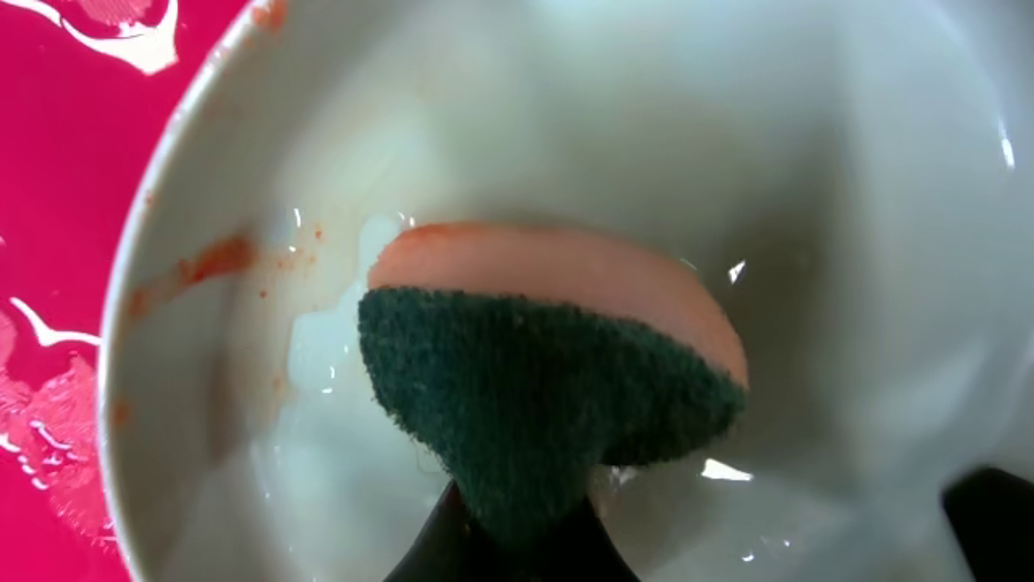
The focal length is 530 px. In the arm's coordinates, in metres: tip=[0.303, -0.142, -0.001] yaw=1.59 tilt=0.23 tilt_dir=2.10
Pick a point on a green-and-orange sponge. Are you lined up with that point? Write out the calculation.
Green-and-orange sponge: at (550, 380)
Where the gripper would land: (506, 453)
Error right in the image ≈ 0.002 m
Error up in the image ≈ 0.029 m
Image right, in the arm's axes = (cos(yaw), sin(yaw)) = (cos(1.59), sin(1.59)) = (-0.019, 1.000)
Image up, in the arm's axes = (-sin(yaw), cos(yaw)) = (-1.000, -0.019)
Move = error right · image right + error up · image up = 0.002 · (-0.019, 1.000) + 0.029 · (-1.000, -0.019) = (-0.029, 0.001) m
Goal = tip + move = (0.303, -0.142) + (-0.029, 0.001) = (0.274, -0.141) m
Length of the move = √((-0.029)² + 0.001²) = 0.029 m
Lined up (within 0.02 m)? 0.029 ≥ 0.02, so no
